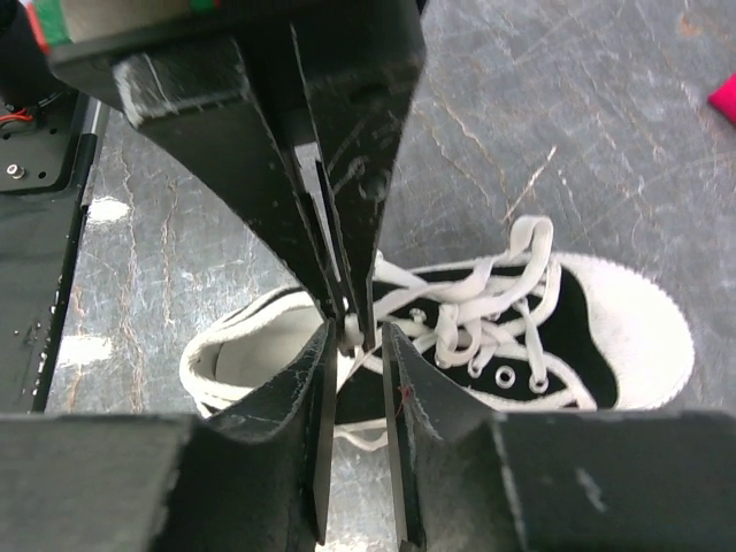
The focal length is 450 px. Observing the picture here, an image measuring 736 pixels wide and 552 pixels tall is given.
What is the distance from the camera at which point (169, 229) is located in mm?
312

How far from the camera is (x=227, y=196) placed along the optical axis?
10.3cm

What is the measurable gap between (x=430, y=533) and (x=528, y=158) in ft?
0.89

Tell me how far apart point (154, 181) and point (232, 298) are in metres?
0.12

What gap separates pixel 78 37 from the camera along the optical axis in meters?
0.07

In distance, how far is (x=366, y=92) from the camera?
0.267 feet

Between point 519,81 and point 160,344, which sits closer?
point 160,344

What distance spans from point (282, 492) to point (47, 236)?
34.2 cm

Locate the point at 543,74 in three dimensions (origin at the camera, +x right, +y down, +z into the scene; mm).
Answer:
(125, -143, 315)

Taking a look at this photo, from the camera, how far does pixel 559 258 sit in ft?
0.76

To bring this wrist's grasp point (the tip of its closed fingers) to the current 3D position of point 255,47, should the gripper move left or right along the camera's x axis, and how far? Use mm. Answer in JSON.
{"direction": "left", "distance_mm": 18}

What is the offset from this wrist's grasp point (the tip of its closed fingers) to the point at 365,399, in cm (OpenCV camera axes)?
(0.2, 3.1, 4.1)

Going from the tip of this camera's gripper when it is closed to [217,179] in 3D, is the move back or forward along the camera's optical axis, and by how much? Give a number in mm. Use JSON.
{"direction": "back", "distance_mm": 52}

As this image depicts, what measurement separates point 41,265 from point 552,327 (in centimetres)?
33.5

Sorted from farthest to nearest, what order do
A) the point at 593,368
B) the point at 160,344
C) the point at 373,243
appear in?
the point at 160,344, the point at 593,368, the point at 373,243

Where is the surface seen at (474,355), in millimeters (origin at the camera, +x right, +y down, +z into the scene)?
(49, 35, 202)

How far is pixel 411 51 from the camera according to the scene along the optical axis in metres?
0.07

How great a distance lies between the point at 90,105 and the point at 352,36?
377mm

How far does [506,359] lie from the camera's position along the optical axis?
20.4 centimetres

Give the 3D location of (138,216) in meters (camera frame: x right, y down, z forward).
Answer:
(-0.162, -0.043, 0.320)

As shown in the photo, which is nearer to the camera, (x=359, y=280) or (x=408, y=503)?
(x=408, y=503)

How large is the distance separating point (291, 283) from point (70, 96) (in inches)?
9.82

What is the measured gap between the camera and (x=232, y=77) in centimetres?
7.4

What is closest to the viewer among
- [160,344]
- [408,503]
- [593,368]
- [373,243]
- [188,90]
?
[188,90]

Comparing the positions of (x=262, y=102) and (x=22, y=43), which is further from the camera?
(x=22, y=43)

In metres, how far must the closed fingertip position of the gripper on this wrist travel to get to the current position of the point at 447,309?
0.06

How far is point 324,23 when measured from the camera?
0.07 meters
